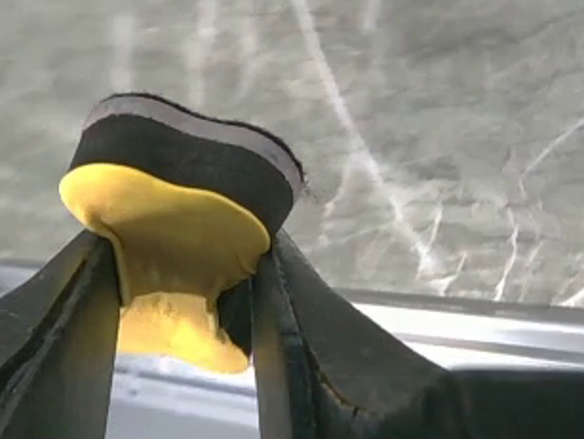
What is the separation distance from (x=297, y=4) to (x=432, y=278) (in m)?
0.107

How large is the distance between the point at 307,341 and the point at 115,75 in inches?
7.38

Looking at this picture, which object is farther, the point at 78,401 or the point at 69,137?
the point at 69,137

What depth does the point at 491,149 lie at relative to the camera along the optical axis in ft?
0.725

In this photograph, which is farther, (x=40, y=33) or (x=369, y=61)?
(x=40, y=33)

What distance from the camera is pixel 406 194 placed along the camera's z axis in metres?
0.243

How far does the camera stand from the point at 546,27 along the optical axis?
0.191 metres

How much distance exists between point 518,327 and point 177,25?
152 mm

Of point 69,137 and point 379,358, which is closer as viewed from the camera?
point 379,358

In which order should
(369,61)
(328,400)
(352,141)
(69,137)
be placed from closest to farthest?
(328,400), (369,61), (352,141), (69,137)

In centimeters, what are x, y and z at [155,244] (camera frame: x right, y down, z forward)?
(-2.4, 0.4, 12.8)

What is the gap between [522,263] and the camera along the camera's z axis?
24.6 centimetres

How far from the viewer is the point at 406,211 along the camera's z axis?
248 mm

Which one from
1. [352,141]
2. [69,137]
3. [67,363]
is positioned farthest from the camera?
[69,137]

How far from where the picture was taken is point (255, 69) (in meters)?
0.231

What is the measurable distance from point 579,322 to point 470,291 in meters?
0.034

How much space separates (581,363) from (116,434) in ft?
0.884

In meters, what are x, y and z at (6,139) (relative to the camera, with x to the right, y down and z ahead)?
(-0.118, -0.033, 0.299)

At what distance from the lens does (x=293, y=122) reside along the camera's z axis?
0.787ft

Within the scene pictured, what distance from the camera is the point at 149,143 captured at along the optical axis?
0.383ft

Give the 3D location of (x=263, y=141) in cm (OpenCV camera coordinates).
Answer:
(-0.5, -1.2, 11.8)

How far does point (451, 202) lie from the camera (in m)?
0.239

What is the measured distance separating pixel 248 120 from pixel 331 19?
0.050 m
